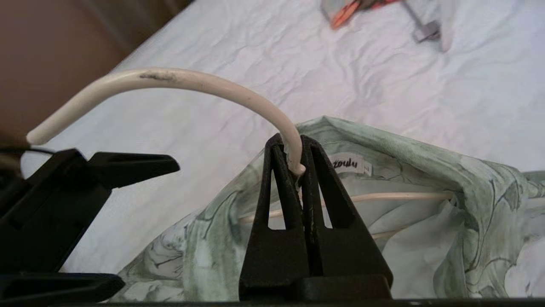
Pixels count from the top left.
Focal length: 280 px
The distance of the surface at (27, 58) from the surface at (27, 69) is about 53 millimeters.
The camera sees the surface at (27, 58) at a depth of 1239 millimeters.
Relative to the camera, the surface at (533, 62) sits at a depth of 489 millimeters.
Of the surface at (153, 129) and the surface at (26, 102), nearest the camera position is the surface at (153, 129).
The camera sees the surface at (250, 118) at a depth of 575 millimeters.
